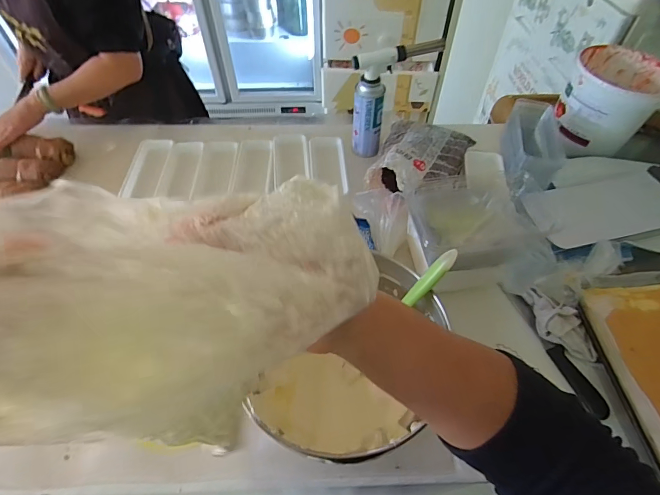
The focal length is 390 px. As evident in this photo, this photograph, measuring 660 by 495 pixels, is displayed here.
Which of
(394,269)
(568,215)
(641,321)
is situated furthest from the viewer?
(568,215)

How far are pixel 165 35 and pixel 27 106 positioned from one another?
15.64 inches

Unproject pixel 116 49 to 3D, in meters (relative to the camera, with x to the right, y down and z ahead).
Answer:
(-0.473, -0.439, 0.881)

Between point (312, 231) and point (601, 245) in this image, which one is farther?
point (601, 245)

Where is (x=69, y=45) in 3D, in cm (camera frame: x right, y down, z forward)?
(-58.2, -45.2, 89.4)

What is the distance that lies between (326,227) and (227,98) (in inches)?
96.54

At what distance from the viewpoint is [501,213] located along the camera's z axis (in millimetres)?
655

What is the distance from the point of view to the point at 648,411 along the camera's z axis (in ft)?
1.705

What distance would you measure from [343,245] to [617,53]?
1.047 m

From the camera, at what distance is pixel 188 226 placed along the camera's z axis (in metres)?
0.175

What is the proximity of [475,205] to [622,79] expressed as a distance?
556mm

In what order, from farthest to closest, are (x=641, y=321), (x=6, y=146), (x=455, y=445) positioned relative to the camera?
(x=6, y=146)
(x=641, y=321)
(x=455, y=445)

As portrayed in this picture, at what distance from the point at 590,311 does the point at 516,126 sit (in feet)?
1.327

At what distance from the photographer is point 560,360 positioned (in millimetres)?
632

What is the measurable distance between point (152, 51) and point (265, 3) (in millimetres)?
1413

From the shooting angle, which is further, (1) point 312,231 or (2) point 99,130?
(2) point 99,130

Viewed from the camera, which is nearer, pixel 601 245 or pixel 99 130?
pixel 601 245

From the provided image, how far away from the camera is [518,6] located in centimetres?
136.1

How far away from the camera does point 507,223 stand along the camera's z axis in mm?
652

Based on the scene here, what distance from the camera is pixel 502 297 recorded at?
681 millimetres

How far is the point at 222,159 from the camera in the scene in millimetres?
909

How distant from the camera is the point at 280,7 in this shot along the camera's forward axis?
7.417 ft

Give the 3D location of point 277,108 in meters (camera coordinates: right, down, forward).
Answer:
(-0.334, -0.889, 2.512)
